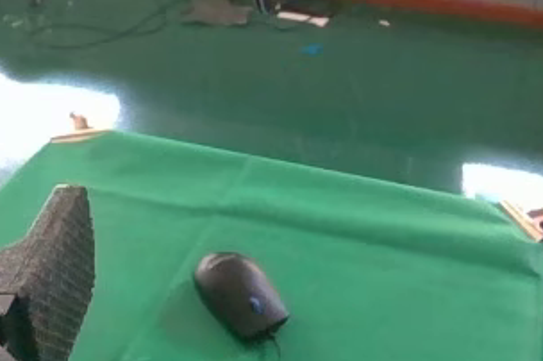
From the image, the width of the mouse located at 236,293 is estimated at 5.4cm.
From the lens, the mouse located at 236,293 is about 65.8cm away.
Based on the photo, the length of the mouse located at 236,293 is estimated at 9.3cm.
